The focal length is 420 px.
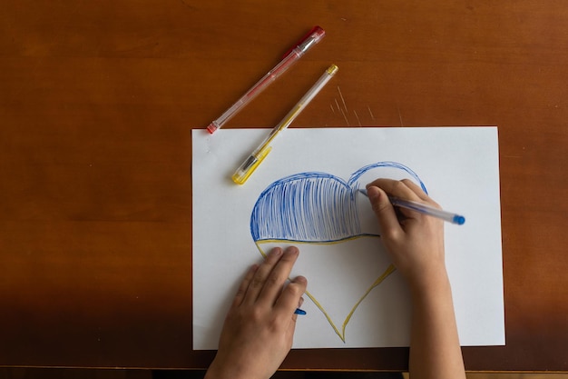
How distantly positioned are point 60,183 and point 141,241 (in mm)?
127

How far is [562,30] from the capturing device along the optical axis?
0.55 metres

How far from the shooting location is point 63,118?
1.76 ft

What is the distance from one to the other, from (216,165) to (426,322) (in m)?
0.32

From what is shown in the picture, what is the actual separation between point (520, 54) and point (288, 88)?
1.00 feet

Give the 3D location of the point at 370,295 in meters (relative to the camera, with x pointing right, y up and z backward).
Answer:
(0.11, -0.13, -0.53)

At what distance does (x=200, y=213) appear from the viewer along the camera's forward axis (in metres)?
0.53

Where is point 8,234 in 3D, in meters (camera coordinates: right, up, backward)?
(-0.35, -0.06, -0.53)

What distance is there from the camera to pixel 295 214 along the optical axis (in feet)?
1.76

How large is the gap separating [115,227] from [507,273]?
1.64ft

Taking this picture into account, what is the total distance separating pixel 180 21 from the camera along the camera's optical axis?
54cm

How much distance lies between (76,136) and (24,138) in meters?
0.07

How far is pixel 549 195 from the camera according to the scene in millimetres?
538

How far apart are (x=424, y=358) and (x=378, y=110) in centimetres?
31

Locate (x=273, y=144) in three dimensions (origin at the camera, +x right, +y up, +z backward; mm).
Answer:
(-13, 57, -536)

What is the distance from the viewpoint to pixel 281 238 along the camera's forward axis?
0.53 meters

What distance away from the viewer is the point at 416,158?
0.54 meters

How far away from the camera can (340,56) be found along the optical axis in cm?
54
